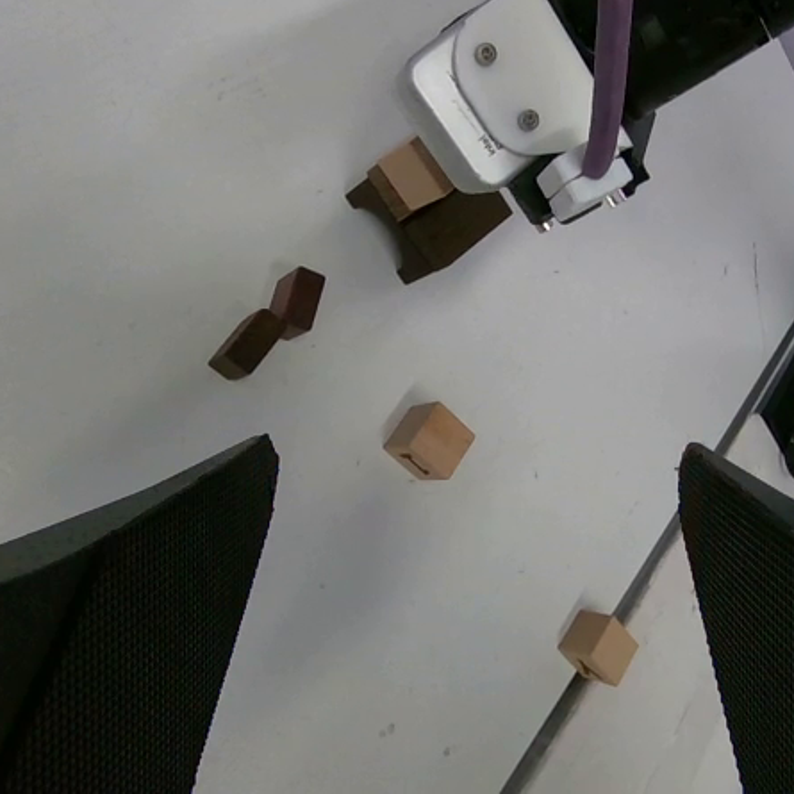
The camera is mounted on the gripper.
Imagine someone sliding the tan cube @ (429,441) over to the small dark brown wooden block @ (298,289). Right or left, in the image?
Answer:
left
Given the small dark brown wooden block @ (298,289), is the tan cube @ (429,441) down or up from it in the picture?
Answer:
down
